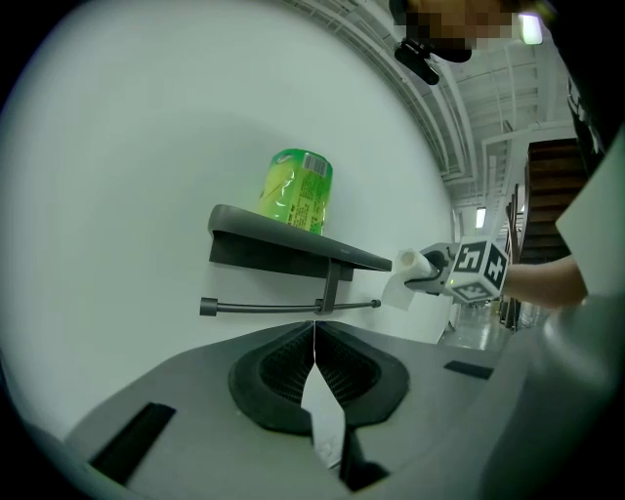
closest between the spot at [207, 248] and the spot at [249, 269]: the spot at [207, 248]
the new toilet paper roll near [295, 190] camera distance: 14.9 cm
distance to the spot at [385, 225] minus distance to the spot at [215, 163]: 24.3 cm
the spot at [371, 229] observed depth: 36.8 cm
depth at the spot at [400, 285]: 29.1 cm
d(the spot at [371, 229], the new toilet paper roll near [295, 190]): 27.8 cm
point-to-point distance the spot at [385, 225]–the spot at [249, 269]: 38.4 cm
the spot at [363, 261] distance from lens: 19.9 cm
